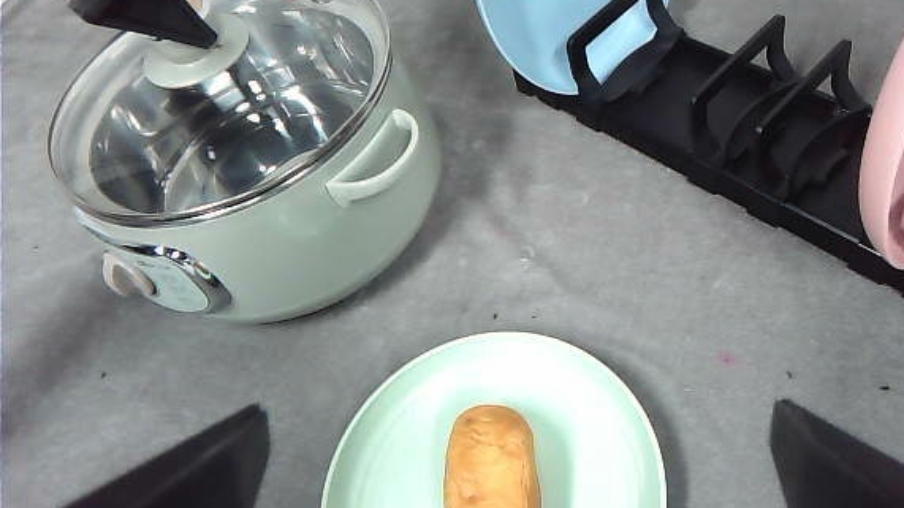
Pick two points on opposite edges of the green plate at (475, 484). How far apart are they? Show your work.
Actual size ≈ 19.9 cm
Opposite edges: (323, 484), (665, 484)
Size in the image = 665 - 323 = 342 px
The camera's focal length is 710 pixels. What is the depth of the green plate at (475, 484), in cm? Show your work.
Distance from the camera = focal length · actual size / size in the image = 710 · 19.9 / 342 = 41.3 cm
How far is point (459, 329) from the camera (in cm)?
50.2
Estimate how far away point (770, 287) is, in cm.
47.7
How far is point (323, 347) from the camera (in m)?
0.515
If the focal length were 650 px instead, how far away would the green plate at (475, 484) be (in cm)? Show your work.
Distance from the camera = focal length · actual size / size in the image = 650 · 19.9 / 342 = 37.8 cm
